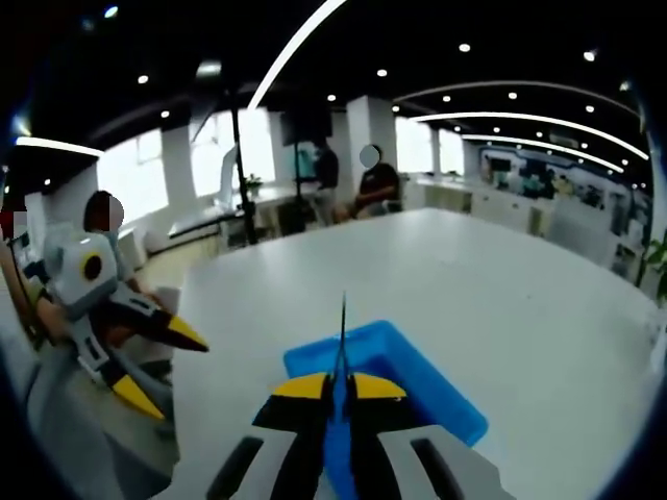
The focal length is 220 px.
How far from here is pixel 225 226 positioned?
2.07 metres

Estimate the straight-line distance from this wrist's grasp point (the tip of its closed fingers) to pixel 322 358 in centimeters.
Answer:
11.0

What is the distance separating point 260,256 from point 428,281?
44.9 centimetres

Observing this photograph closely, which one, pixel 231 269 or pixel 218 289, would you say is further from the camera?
pixel 231 269

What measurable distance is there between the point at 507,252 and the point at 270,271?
0.67m

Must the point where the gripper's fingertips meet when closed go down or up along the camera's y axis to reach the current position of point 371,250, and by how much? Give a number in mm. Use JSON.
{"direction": "up", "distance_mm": 103}

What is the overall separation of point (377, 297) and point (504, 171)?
17.033 feet

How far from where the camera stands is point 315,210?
2.27 meters

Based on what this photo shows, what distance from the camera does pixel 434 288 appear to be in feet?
1.29

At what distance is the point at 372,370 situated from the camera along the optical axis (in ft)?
0.78

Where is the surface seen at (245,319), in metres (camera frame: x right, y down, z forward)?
(-0.156, 0.091, 0.346)

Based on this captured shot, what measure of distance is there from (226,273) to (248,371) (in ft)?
1.12

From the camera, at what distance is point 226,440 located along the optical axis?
0.498 ft

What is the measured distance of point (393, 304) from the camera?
14.18 inches

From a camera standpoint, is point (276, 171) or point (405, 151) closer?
point (276, 171)

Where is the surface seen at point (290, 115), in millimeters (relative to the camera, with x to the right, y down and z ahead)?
(-403, -1300, 1542)

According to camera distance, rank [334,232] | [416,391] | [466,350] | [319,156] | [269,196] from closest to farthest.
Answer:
[416,391], [466,350], [334,232], [319,156], [269,196]

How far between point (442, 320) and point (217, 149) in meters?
4.23

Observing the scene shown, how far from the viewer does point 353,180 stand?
417.1 cm

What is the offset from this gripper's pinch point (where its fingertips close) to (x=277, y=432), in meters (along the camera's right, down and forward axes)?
(-0.022, -0.012, -0.076)

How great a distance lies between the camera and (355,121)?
3332 millimetres

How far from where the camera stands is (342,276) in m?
0.46

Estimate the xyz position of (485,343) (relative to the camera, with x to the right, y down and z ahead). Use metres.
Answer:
(0.211, 0.110, 0.248)

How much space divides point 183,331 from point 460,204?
3012 millimetres

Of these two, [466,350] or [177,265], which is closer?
[466,350]

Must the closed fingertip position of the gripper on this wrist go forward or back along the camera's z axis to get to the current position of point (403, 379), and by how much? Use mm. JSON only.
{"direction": "forward", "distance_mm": 89}

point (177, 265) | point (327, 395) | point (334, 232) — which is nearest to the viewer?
point (327, 395)
